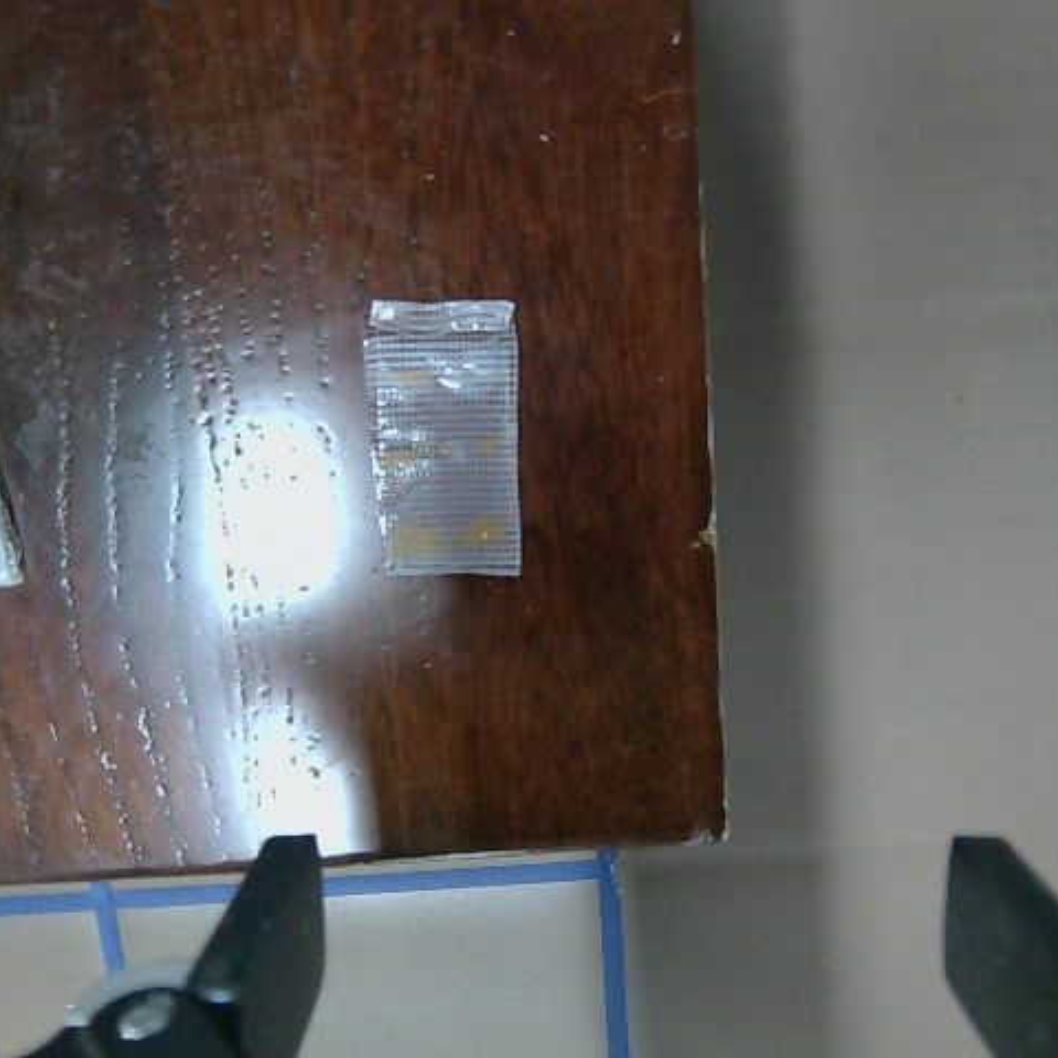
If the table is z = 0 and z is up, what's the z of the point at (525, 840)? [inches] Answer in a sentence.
The point at (525, 840) is 0 inches above the table.
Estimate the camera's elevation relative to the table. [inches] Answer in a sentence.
The lens's height over the table is 9 inches.
